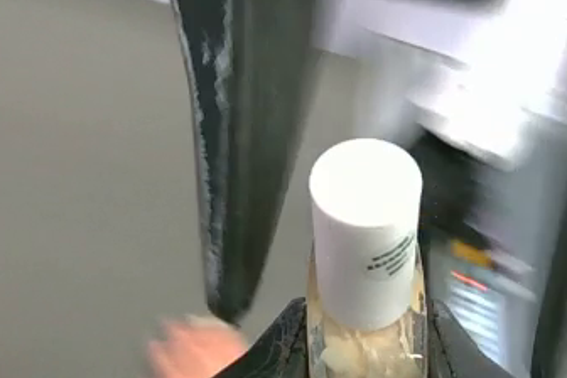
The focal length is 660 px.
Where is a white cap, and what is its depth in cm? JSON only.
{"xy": [365, 183], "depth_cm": 9.1}
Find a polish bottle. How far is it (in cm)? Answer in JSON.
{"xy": [365, 280], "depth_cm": 9.8}
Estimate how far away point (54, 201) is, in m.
0.52
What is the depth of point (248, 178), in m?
0.11
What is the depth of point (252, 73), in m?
0.10
